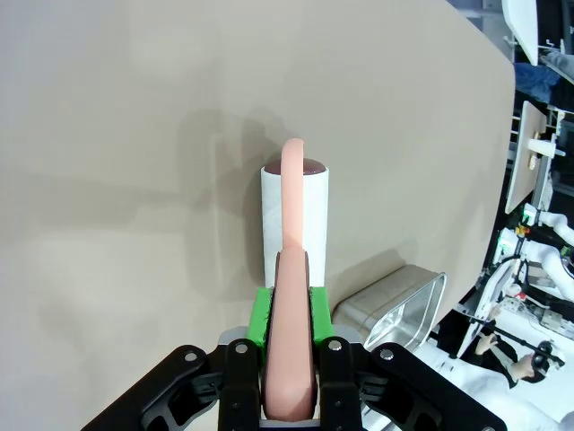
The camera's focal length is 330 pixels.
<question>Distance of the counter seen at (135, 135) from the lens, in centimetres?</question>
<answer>16.3 cm</answer>
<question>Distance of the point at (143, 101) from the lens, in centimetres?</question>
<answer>15.9 cm</answer>
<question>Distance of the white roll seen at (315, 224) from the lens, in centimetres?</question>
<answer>20.2 cm</answer>
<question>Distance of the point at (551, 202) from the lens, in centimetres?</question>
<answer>311.0 cm</answer>
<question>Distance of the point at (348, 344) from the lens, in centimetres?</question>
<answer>10.7 cm</answer>
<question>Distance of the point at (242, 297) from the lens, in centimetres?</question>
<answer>25.0 cm</answer>
